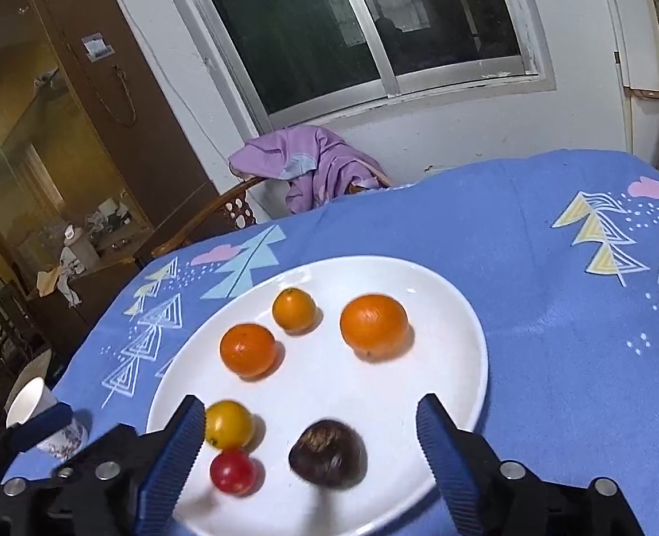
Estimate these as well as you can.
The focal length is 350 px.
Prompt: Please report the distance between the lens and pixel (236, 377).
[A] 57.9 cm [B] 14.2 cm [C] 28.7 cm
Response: [C]

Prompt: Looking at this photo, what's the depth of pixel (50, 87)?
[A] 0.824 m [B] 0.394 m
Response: [A]

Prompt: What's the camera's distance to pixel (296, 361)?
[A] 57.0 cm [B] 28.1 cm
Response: [B]

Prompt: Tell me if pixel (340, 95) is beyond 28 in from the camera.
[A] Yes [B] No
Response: [A]

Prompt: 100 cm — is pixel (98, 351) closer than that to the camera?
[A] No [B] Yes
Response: [B]

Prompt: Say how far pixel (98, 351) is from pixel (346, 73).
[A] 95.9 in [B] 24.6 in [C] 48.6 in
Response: [C]

